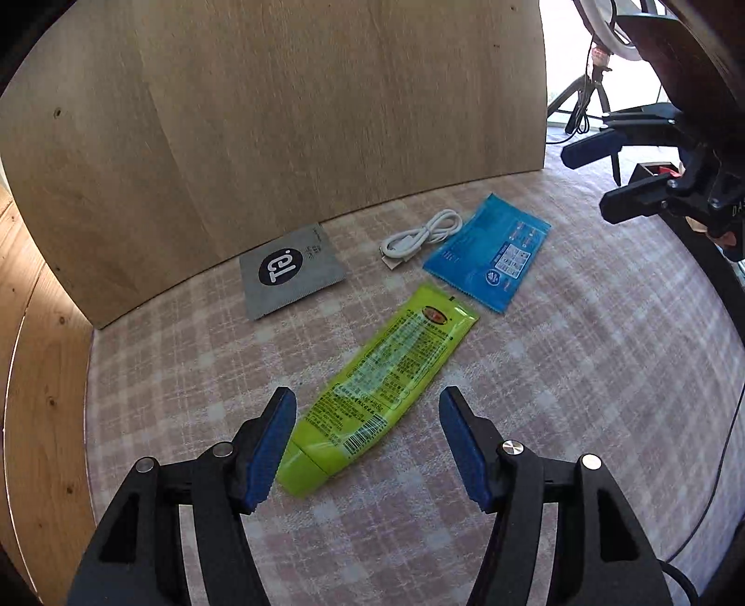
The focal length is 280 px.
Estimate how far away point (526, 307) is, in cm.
17.7
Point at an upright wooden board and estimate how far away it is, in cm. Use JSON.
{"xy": [279, 116], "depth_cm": 16.2}
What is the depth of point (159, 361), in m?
0.177
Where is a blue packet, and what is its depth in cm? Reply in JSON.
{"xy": [489, 254], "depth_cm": 19.9}
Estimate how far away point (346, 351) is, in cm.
17.1
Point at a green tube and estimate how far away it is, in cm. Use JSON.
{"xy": [391, 368], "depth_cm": 15.3}
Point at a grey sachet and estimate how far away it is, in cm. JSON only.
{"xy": [291, 275], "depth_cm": 20.3}
